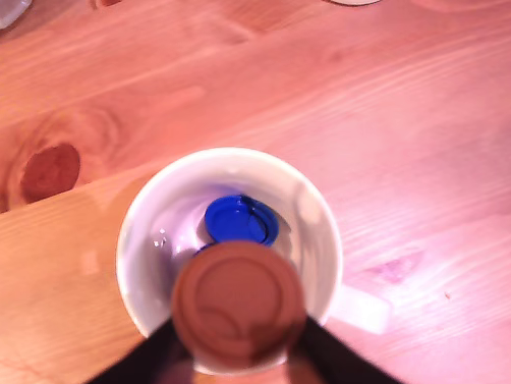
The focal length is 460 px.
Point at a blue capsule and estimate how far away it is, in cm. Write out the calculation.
Position in the image: (240, 221)
Endpoints: (204, 217), (278, 221)
Size in pixels = √((278 − 204)² + (221 − 217)²) = 74 px
Real size ≈ 3.8 cm
Depth = focal length × real size / size in pixels = 460 × 3.8 / 74 = 23.6 cm
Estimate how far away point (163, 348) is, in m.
0.102
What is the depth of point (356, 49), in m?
0.257
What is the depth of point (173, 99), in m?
0.261
